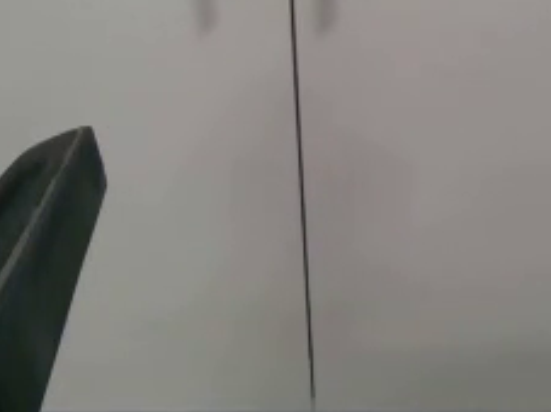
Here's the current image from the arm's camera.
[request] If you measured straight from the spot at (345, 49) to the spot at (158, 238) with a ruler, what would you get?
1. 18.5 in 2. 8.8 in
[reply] 2. 8.8 in
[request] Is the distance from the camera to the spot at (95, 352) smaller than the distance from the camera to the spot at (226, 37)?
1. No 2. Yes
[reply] 1. No
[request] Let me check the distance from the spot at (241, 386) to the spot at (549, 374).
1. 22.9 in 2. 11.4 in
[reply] 2. 11.4 in
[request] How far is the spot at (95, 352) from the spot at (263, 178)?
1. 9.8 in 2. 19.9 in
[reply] 1. 9.8 in
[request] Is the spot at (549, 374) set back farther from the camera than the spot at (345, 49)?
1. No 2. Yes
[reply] 2. Yes
